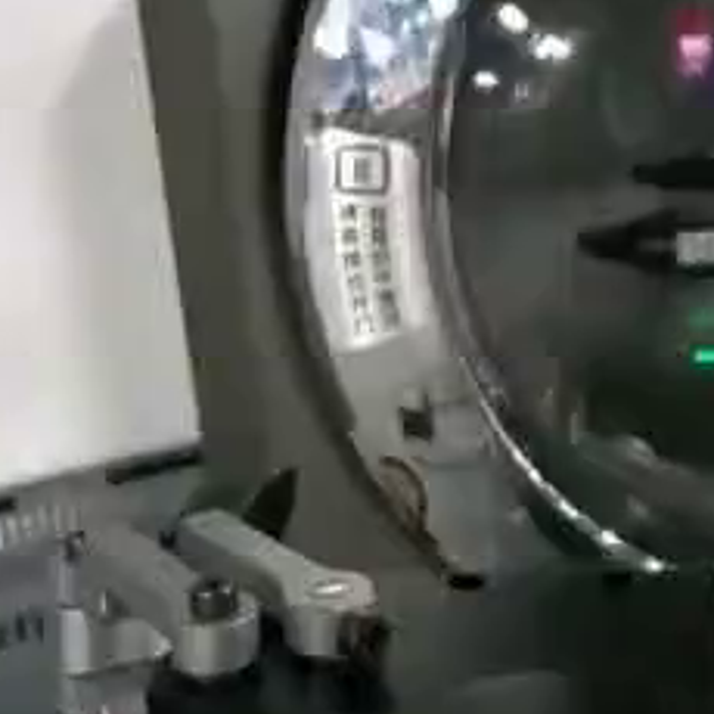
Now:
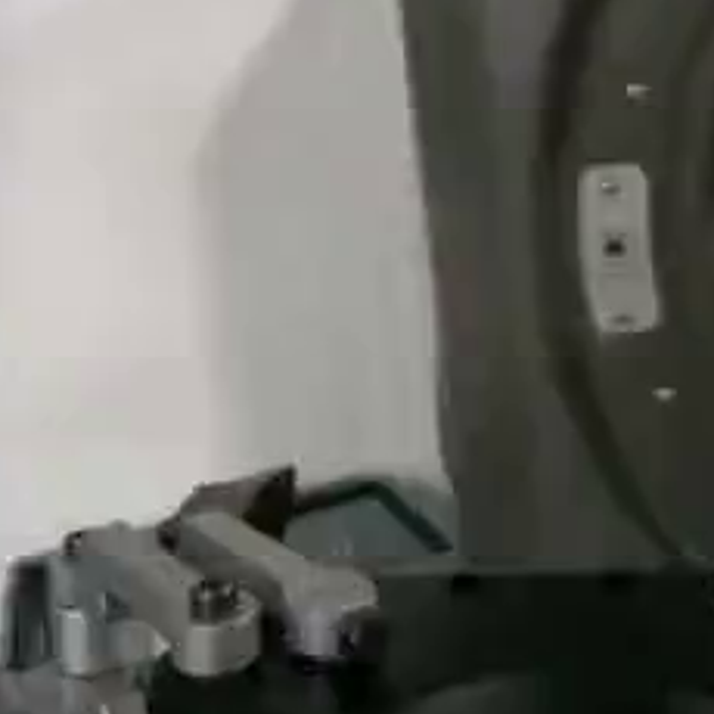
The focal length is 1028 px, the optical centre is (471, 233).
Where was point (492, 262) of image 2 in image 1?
[221, 239]
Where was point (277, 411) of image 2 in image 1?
[131, 376]
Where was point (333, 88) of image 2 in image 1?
hidden
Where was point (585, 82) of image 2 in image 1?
[307, 65]
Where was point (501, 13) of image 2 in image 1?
out of view
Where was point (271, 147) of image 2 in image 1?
[123, 113]
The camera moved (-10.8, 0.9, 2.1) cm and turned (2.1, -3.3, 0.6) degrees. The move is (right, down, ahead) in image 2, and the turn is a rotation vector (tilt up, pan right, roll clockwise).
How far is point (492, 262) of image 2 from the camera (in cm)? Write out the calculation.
Match in image 1: (221, 239)
Lens distortion: small
Without the rotation = (221, 239) rotated by (-2.1, 3.3, -0.6) degrees = (283, 279)
Disparity in x = 283 - 492 = -209 px
Pixels from centre = 283 - 471 = -188 px
Depth = (focal length * move right - pixels from centre * move ahead) / disparity = (1028 * (-10.8) - (-188) * 2.1) / (-209) = (-11102.4 - (-394.8)) / (-209) = -10707.6 / (-209) = 51.2 cm
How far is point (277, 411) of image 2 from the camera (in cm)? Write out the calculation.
Match in image 1: (131, 376)
Lens distortion: small
Without the rotation = (131, 376) rotated by (-2.1, 3.3, -0.6) degrees = (195, 415)
Disparity in x = 195 - 277 = -82 px
Pixels from centre = 195 - 471 = -276 px
Depth = (focal length * move right - pixels from centre * move ahead) / disparity = (1028 * (-10.8) - (-276) * 2.1) / (-82) = (-11102.4 - (-579.6)) / (-82) = -10522.8 / (-82) = 128.3 cm
